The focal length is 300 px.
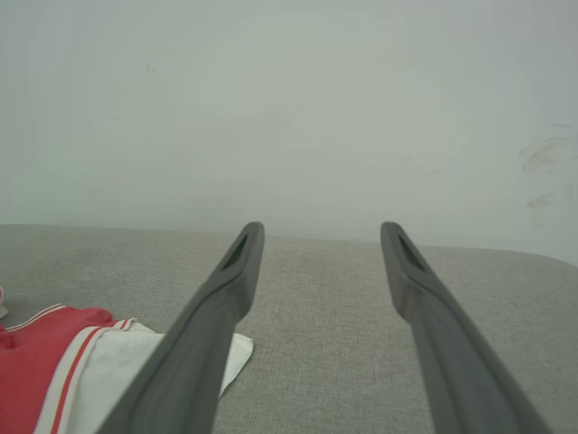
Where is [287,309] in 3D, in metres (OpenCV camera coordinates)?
(-0.001, 0.095, 0.303)

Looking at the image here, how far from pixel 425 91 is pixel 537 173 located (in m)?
0.271

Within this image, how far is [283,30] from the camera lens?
0.504 metres

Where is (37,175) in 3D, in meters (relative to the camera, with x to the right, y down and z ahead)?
(-0.599, -0.098, 0.729)

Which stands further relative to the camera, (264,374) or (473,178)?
(473,178)

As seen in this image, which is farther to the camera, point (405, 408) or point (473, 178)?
point (473, 178)

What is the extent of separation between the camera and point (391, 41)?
1.560 ft

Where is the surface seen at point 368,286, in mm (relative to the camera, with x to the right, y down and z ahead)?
(92, 81, 332)

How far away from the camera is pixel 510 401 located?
48 mm

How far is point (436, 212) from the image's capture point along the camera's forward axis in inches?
22.57

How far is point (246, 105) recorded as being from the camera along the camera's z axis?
56.6 centimetres

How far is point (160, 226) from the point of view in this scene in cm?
71.4

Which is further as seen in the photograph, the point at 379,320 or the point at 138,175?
the point at 138,175

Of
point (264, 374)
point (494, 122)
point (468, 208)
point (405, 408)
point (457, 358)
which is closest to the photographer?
point (457, 358)

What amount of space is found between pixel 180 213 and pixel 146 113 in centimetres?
22.1

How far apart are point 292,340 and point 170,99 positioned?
1.734 feet

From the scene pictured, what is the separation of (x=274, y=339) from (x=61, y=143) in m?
0.697

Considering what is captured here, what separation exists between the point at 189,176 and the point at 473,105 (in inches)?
22.72

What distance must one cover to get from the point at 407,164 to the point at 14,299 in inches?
23.87

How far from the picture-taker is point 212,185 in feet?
2.120

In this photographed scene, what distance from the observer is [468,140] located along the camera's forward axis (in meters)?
0.508

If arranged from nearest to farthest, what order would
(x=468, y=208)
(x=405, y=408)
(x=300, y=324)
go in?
(x=405, y=408)
(x=300, y=324)
(x=468, y=208)

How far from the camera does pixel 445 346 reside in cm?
6.1
